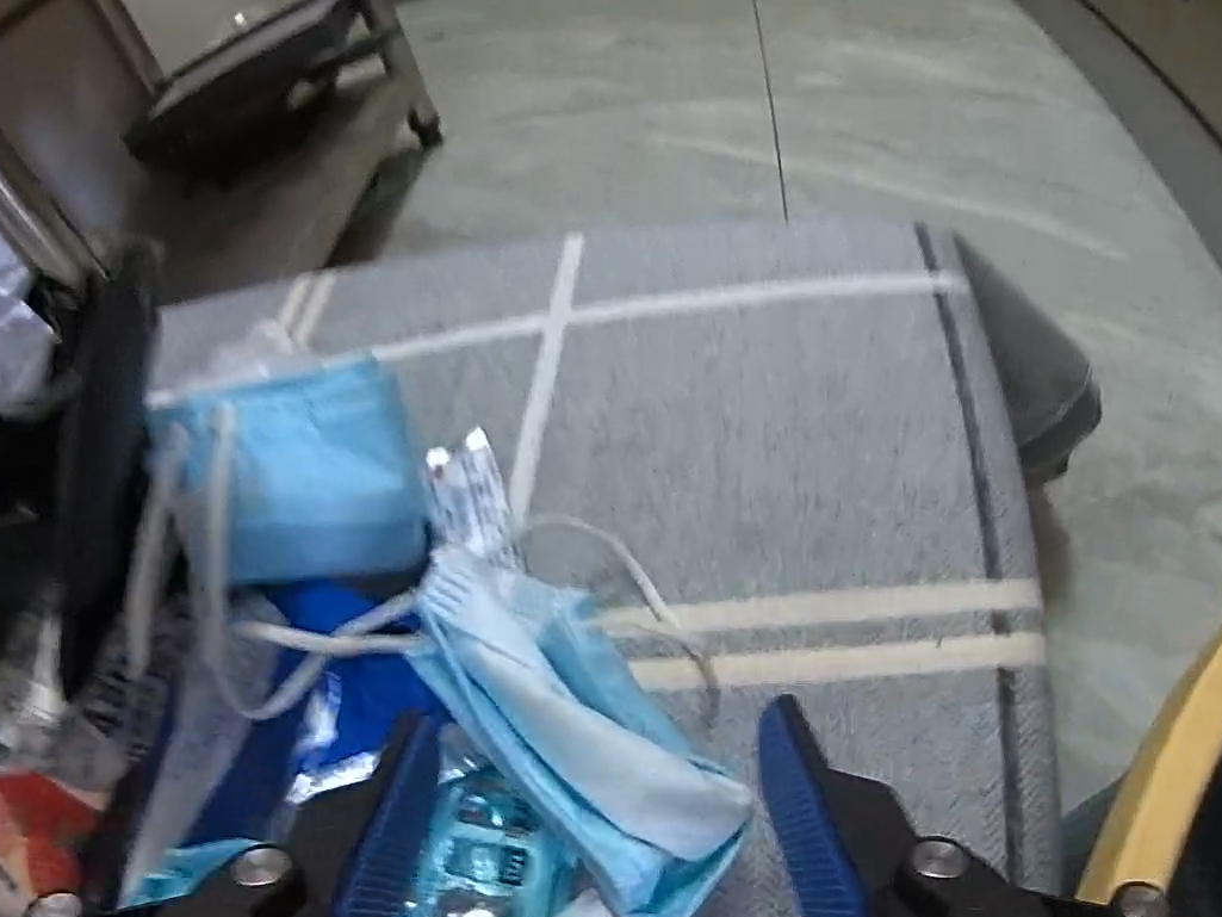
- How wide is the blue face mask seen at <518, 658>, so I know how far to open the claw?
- 30mm.
